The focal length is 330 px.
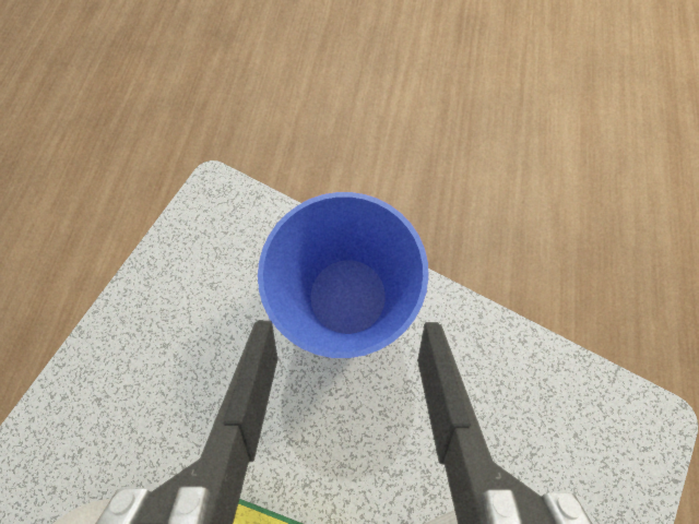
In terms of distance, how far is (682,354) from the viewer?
238 millimetres

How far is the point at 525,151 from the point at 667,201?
0.119 m

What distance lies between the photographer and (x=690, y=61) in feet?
1.008

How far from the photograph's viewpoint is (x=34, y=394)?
24.3 cm

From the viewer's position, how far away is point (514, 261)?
0.260m

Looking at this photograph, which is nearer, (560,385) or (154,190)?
(560,385)

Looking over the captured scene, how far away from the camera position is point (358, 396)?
0.236m

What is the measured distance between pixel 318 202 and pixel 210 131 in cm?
18.3

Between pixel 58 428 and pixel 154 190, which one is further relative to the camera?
pixel 154 190

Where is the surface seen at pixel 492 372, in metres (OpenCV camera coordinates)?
(0.104, 0.081, 0.238)

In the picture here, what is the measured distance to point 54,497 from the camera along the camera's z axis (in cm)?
22.5

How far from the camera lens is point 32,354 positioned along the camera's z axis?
252 millimetres

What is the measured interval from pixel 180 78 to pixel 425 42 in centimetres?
24.2

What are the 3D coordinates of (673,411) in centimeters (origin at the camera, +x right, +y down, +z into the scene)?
(22.5, 10.4, 22.8)

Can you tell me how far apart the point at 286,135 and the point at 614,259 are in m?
0.292

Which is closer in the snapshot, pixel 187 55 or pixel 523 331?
pixel 523 331

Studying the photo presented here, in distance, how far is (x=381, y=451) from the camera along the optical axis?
8.91 inches
